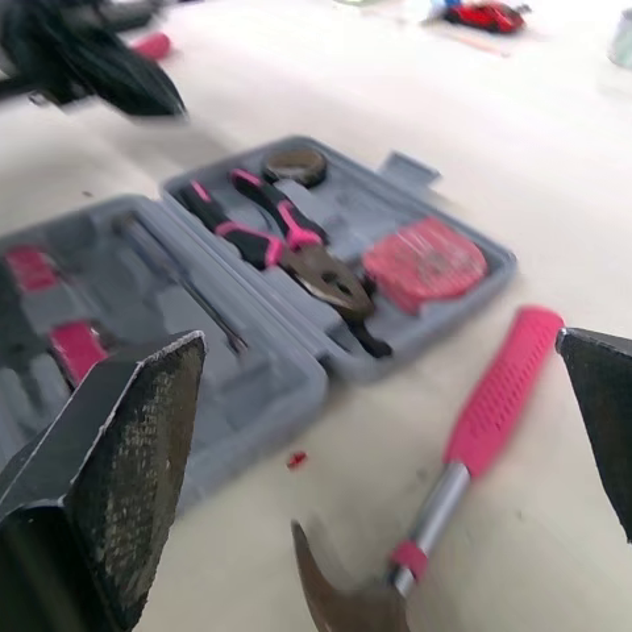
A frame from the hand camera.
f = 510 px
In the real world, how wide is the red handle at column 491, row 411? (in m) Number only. 0.020
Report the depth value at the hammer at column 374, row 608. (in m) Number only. 0.155
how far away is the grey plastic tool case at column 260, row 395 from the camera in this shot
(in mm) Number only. 216
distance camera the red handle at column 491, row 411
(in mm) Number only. 207
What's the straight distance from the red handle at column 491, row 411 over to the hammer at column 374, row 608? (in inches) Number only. 3.5
